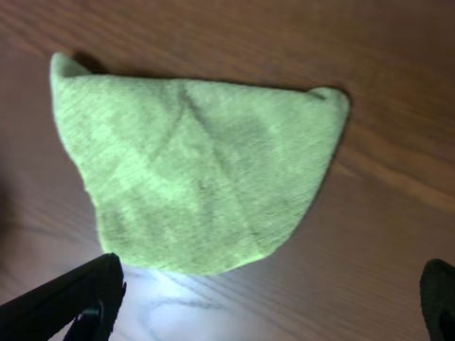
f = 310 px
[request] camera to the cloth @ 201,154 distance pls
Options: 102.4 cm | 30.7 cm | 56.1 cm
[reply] 30.7 cm
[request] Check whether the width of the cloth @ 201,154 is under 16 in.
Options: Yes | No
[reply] Yes
